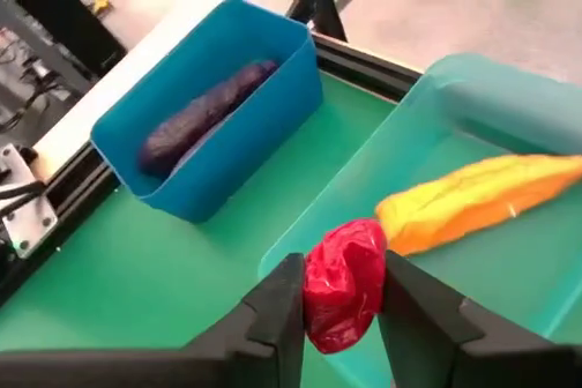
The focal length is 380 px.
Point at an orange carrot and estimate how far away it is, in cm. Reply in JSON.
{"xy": [482, 201], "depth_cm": 23.5}
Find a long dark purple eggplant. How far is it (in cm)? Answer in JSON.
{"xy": [203, 111], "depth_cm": 34.2}
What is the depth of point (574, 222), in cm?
22.4
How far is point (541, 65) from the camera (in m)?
1.20
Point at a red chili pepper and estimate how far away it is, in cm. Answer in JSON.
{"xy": [343, 284], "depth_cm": 9.3}
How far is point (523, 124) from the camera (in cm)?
23.8
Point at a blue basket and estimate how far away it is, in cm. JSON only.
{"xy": [226, 151], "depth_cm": 30.6}
